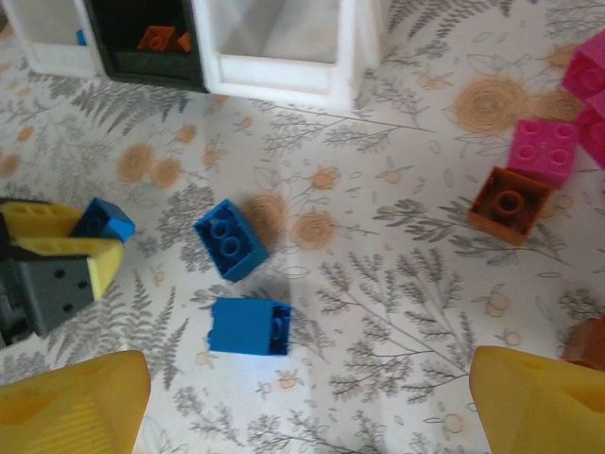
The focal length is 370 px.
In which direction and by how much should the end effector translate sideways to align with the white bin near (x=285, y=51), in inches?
left: 0.6 in
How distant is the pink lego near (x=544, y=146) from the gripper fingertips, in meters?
0.188 m
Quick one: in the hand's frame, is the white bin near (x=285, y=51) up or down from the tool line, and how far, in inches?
up: 2.9 in
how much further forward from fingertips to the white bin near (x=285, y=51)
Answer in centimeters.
27.7 cm
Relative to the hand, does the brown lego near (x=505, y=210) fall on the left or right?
right
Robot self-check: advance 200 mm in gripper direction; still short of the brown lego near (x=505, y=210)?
no
